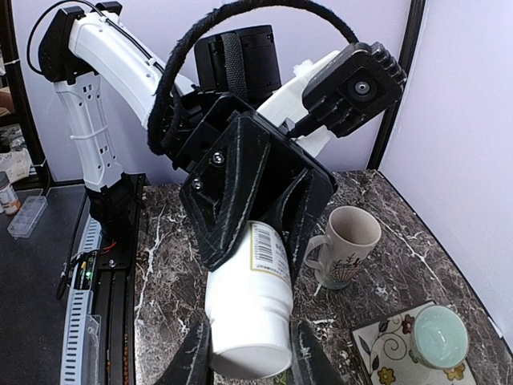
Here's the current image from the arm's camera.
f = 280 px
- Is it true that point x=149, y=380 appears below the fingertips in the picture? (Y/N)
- Y
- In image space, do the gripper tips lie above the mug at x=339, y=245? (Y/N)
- N
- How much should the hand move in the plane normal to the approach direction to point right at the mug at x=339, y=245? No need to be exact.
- right 14 centimeters / down 16 centimeters
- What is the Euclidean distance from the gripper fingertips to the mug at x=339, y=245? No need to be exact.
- 34 centimeters
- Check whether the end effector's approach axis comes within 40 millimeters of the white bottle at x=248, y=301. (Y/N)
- Y
